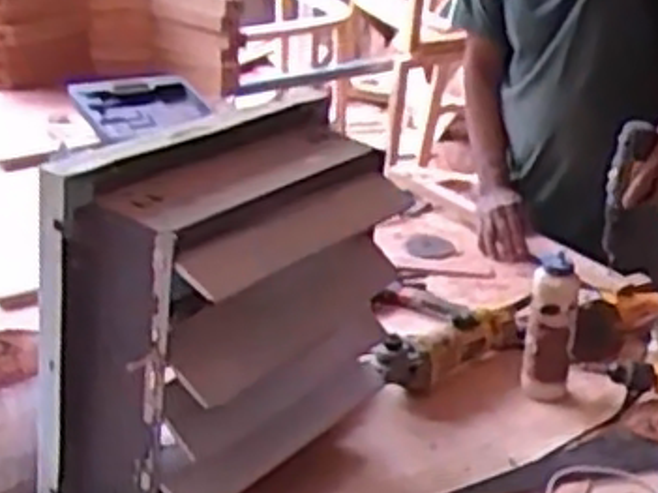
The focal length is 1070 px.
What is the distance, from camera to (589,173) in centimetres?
178.3

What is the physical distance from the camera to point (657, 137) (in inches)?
65.48

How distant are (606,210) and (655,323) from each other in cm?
25.9

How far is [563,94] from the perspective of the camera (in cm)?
192.3

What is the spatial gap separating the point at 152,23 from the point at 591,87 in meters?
1.26

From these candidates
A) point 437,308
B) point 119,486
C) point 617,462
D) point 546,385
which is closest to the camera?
point 119,486

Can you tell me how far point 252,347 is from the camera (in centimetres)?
103.6

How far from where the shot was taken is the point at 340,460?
1.33m

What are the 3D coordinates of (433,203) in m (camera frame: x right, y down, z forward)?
(0.216, -0.089, 2.189)

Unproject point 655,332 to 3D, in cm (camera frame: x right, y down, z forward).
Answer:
(48.2, 12.7, 154.5)

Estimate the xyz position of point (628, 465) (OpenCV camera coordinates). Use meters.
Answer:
(0.376, 0.275, 1.312)

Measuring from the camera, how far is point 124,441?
105.9 centimetres

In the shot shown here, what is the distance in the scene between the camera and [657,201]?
5.640 ft

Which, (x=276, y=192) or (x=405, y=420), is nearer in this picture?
(x=276, y=192)

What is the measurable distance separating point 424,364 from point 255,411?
0.43m

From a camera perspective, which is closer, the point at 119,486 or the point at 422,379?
the point at 119,486

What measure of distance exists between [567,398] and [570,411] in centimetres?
2.3

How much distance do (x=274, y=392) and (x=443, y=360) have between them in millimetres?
462

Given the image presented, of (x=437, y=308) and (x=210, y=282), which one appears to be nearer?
(x=210, y=282)

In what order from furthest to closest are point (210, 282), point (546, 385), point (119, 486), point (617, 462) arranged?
point (546, 385), point (617, 462), point (119, 486), point (210, 282)

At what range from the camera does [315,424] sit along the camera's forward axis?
3.817 ft

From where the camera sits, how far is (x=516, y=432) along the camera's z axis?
1385 mm

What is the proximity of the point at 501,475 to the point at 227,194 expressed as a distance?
52.5cm
